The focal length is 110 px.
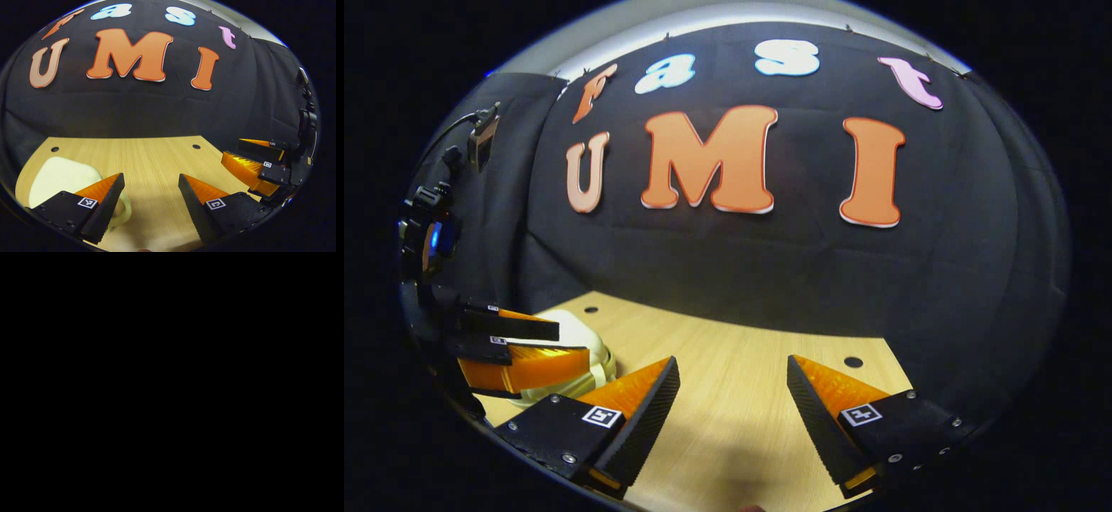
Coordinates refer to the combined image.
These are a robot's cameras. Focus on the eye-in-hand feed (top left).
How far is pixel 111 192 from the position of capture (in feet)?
0.289

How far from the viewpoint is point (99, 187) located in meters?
0.093

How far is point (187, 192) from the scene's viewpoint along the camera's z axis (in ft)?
0.384

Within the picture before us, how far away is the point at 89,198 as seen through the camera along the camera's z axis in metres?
0.066

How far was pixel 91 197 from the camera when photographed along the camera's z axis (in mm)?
69

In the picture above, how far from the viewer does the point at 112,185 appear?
10.4 cm

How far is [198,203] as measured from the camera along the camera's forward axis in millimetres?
77

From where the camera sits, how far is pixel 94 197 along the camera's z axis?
70 millimetres
